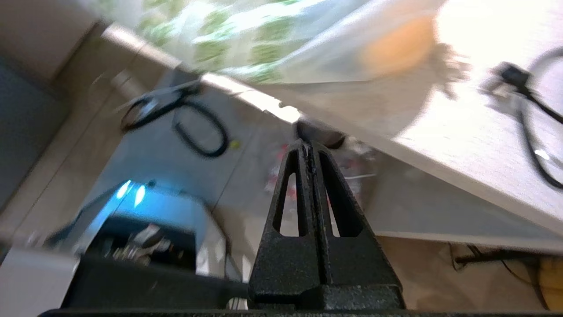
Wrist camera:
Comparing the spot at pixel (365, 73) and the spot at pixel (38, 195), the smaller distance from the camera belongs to the spot at pixel (365, 73).
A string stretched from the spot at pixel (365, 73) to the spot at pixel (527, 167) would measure 0.214 m.
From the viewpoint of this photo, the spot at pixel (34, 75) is 0.943 m away.
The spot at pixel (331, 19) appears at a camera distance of 0.240 m.
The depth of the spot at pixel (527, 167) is 0.316 m.
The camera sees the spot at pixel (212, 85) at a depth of 1.227 m.
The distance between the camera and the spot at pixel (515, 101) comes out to 0.339 m.
